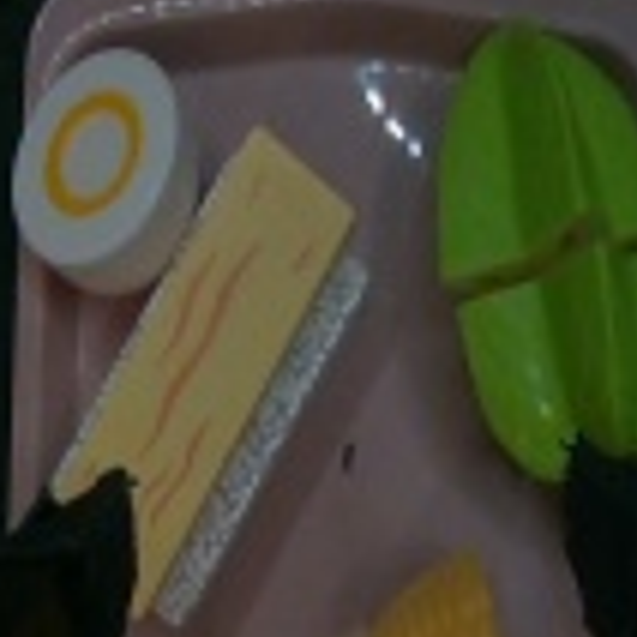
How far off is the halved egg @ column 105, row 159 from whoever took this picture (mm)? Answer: approx. 213 millimetres
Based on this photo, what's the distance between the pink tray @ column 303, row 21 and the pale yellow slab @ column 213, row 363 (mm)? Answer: approx. 69 millimetres
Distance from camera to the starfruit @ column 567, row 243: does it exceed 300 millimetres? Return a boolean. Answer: false
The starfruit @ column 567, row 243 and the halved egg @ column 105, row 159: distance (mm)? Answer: approx. 101 millimetres
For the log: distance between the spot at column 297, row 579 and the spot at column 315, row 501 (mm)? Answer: approx. 15 millimetres
